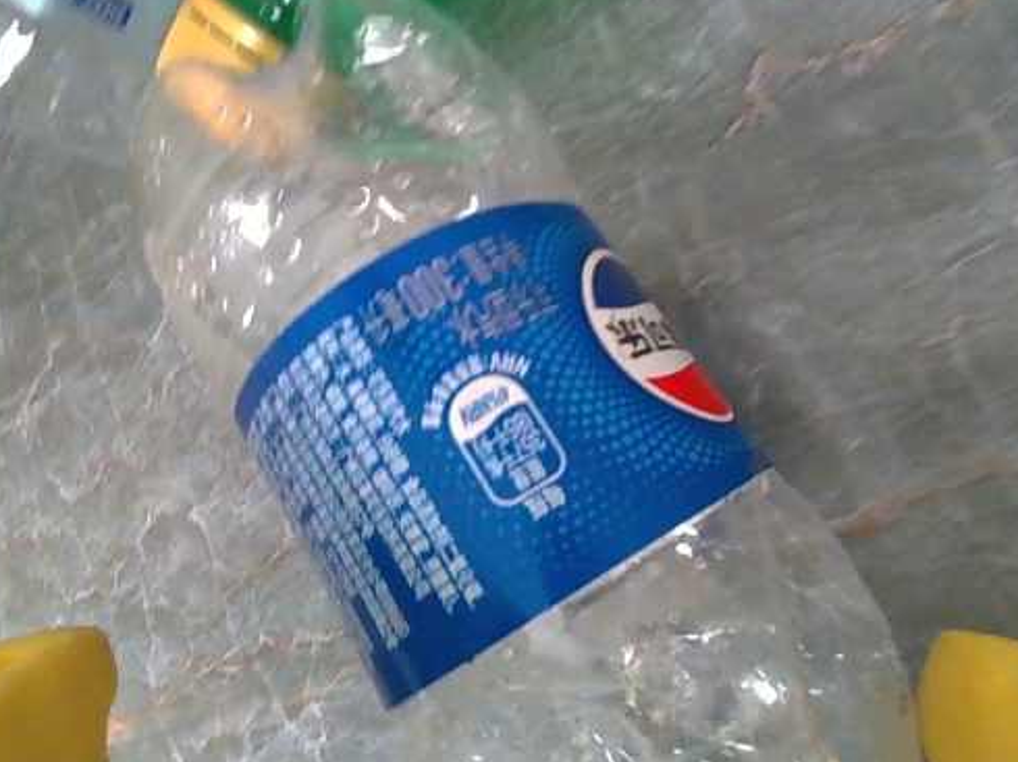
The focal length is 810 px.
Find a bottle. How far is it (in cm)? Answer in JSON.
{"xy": [630, 652], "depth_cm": 7.9}
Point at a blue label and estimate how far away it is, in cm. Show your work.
Location: (483, 422)
Opposite edges: (374, 264), (579, 589)
Size in the image = sqrt((579 - 374)**2 + (589 - 264)**2) = 384 px
Physical size ~ 4.1 cm
Distance = focal length * physical size / size in the image = 810 * 4.1 / 384 = 8.6 cm
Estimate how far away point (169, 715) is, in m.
0.181
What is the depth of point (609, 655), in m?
0.080
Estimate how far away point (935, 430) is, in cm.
11.1
